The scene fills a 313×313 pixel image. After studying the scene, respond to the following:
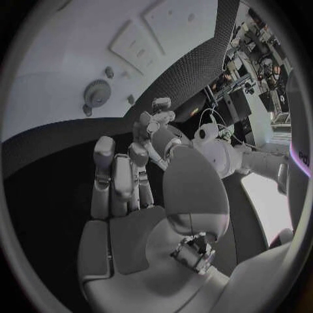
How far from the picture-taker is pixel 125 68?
144 millimetres

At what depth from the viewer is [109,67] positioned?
120mm

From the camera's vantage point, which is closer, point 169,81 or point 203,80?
point 169,81

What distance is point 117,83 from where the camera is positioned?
17.0cm

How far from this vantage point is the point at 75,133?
0.209 meters

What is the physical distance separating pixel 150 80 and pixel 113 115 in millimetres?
154

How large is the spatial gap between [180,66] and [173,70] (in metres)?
0.025

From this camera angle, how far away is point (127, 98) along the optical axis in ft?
0.785

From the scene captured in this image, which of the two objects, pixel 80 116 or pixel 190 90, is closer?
pixel 80 116

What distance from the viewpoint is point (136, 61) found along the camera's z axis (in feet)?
0.452

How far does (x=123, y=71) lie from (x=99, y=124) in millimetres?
181

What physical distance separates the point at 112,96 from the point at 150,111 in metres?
0.257

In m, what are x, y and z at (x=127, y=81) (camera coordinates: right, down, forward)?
(-0.065, -0.149, 0.183)

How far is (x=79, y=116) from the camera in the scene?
0.172 m

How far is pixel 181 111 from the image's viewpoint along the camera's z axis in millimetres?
1294

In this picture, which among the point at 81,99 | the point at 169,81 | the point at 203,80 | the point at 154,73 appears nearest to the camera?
the point at 81,99

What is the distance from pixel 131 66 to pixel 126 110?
6.32 inches

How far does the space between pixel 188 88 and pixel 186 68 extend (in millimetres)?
185

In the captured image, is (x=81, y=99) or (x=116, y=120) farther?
(x=116, y=120)

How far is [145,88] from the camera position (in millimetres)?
246

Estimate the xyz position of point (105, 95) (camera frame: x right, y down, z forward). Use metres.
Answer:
(-0.105, -0.107, 0.155)

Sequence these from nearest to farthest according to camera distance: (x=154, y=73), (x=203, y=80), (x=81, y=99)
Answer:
(x=81, y=99) < (x=154, y=73) < (x=203, y=80)

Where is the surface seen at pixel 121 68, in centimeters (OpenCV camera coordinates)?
(-6.6, -14.5, 13.8)
